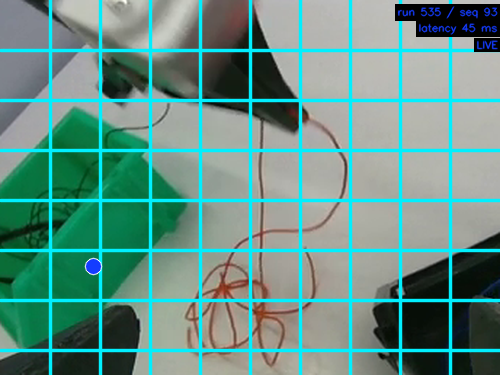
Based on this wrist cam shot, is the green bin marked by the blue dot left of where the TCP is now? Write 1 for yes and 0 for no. 1
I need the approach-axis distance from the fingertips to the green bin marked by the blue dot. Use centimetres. about 19.1cm
